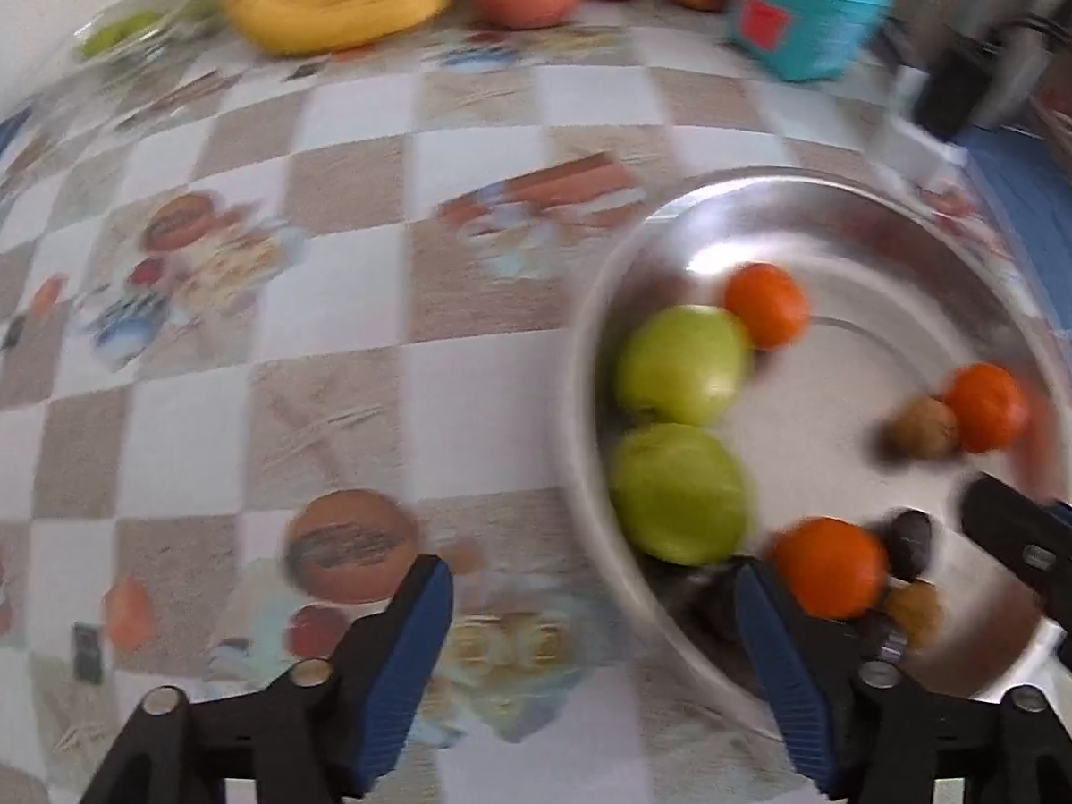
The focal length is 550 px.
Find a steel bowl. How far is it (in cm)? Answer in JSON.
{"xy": [904, 308], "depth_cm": 23.2}
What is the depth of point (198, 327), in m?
0.195
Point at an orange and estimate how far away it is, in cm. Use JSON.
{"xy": [770, 303], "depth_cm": 19.0}
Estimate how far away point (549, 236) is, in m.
0.226
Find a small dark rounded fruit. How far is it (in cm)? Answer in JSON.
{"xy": [909, 529], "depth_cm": 17.1}
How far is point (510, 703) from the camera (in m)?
0.158
